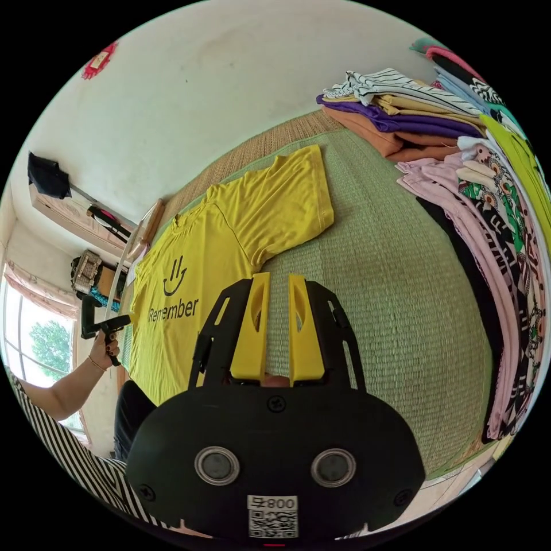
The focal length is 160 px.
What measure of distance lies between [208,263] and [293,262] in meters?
0.25

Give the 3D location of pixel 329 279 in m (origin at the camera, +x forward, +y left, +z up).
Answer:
(0.235, -0.078, 0.001)

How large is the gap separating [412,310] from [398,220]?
14.6 centimetres

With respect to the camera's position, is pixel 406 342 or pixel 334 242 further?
pixel 334 242

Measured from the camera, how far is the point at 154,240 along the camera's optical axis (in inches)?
32.73

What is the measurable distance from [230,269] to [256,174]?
329 millimetres

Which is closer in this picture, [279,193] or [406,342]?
[406,342]

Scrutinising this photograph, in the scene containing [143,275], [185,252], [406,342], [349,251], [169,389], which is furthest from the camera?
[143,275]

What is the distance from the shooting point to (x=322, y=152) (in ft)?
1.17

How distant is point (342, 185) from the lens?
28.7cm

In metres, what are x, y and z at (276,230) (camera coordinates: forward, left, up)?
(0.328, 0.003, 0.104)

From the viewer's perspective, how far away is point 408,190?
208mm

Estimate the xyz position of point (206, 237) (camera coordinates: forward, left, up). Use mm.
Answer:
(465, 224, 133)

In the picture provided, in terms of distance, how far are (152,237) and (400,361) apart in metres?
1.27

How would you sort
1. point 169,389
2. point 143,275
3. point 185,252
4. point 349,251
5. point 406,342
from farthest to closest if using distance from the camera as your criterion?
1. point 143,275
2. point 185,252
3. point 169,389
4. point 349,251
5. point 406,342

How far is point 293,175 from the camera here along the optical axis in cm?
35.3

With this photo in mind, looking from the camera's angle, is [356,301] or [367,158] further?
[367,158]

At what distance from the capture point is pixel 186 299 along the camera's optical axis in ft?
1.34

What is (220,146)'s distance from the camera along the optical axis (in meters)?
0.68

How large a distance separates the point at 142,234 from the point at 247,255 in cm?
101.3

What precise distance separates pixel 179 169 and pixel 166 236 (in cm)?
50.4

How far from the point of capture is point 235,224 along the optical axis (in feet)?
1.32

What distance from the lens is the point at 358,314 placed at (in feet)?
0.66
